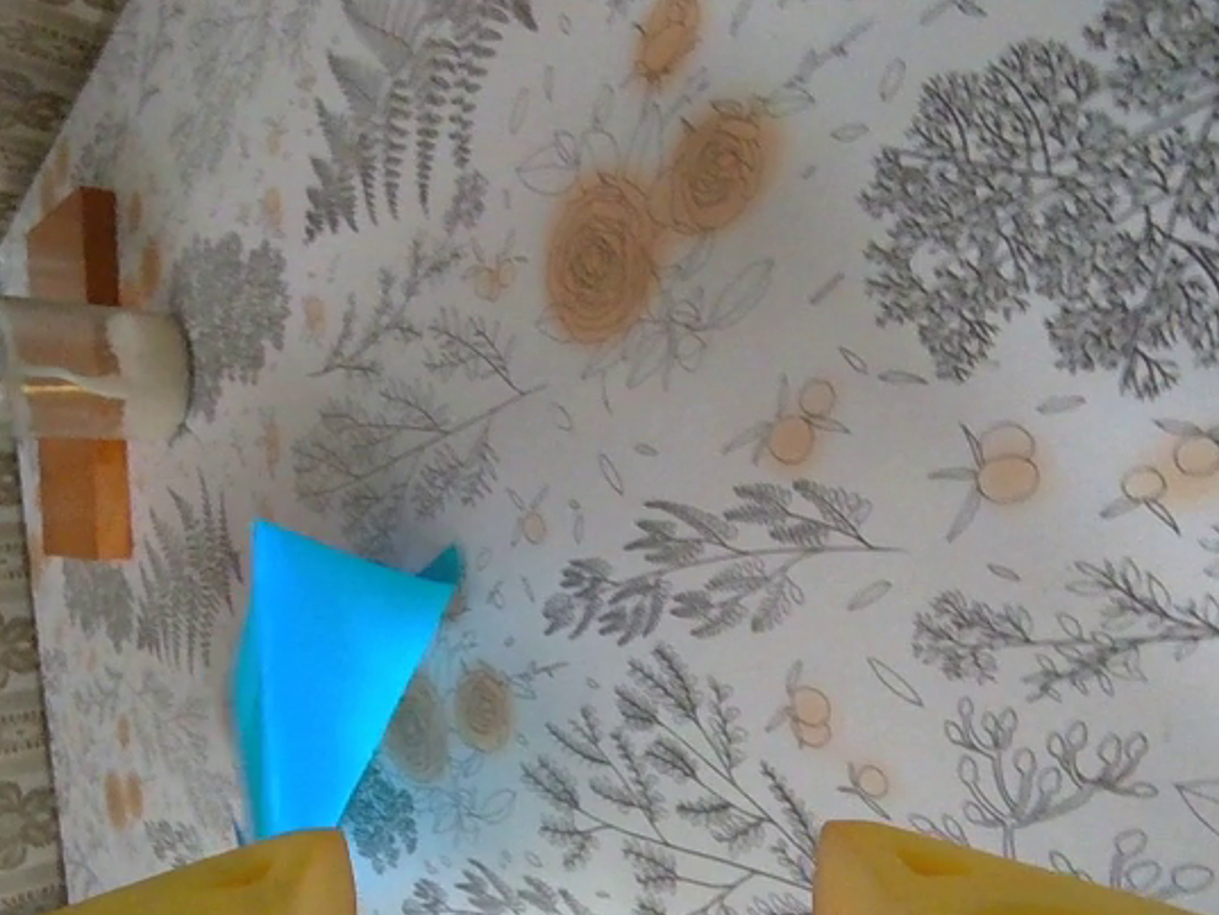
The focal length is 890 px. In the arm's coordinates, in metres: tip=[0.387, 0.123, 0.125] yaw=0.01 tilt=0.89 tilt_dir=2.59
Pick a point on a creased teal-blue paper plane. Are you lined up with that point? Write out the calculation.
Creased teal-blue paper plane: pixel (337, 634)
Spot straight below the gripper: (999, 704)
Error right in the picture ~ -0.191 m
Error up in the picture ~ 0.003 m
Picture right, in the arm's axes = (cos(yaw), sin(yaw)) = (cos(0.01), sin(0.01)) = (1.000, 0.010)
Picture up, in the arm's axes = (-sin(yaw), cos(yaw)) = (-0.010, 1.000)
Move = error right * picture right + error up * picture up = -0.191 * (1.000, 0.010) + 0.003 * (-0.010, 1.000) = (-0.191, 0.001) m
Goal = tip + move = (0.387, 0.123) + (-0.191, 0.001) = (0.196, 0.124) m
Length of the move = sqrt((-0.191)**2 + 0.001**2) = 0.191 m
Lined up (within 0.02 m)? 0.191 >= 0.02, so no
